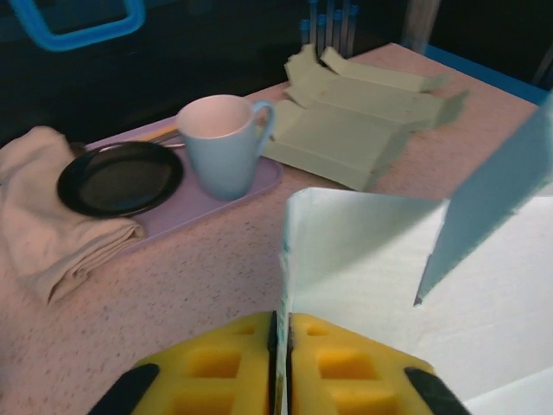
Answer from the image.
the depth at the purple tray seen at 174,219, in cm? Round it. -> That's 40 cm.
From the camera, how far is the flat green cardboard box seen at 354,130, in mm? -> Approximately 497 mm.
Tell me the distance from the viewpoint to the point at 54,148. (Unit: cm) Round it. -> Estimated at 43 cm.
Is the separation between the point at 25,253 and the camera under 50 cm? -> Yes
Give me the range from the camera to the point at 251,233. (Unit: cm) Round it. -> I'd say 38 cm.
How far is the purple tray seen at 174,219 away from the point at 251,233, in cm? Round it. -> Around 9 cm, point to point.
